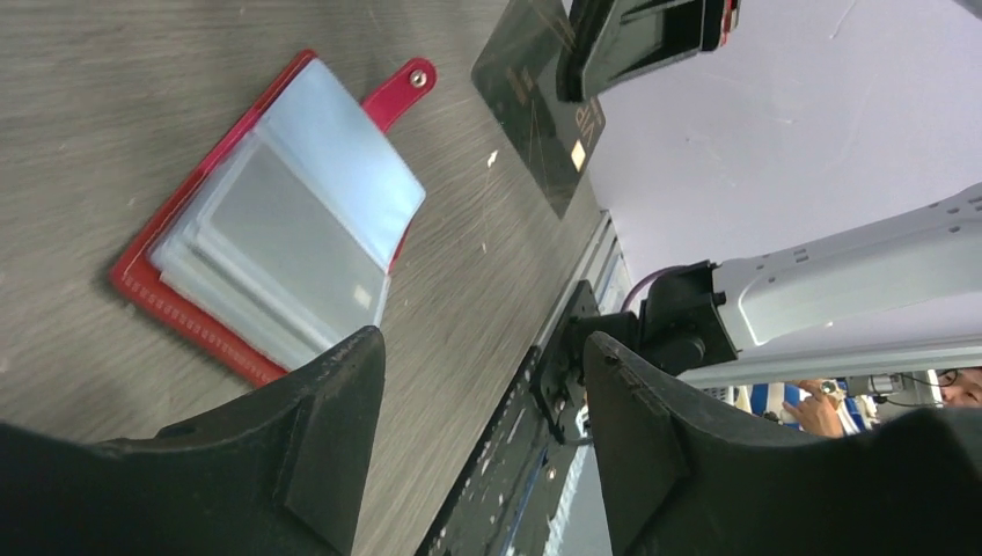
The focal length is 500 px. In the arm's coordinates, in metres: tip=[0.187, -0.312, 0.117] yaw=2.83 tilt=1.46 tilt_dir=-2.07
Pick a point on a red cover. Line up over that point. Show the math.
Red cover: pixel (134, 277)
Spot straight below the gripper: (257, 388)
Gap right in the picture ≈ -0.058 m
Gap up in the picture ≈ 0.022 m
Picture right, in the arm's axes = (cos(yaw), sin(yaw)) = (cos(2.83), sin(2.83)) = (-0.952, 0.307)
Picture up, in the arm's axes = (-sin(yaw), cos(yaw)) = (-0.307, -0.952)
Move = gap right * picture right + gap up * picture up = -0.058 * (-0.952, 0.307) + 0.022 * (-0.307, -0.952) = (0.048, -0.039) m
Target = tip + move = (0.187, -0.312) + (0.048, -0.039) = (0.235, -0.351) m
Distance to move = sqrt(0.048^2 + (-0.039)^2) = 0.062 m
Lined up already (within 0.02 m)? 0.062 >= 0.02, so no
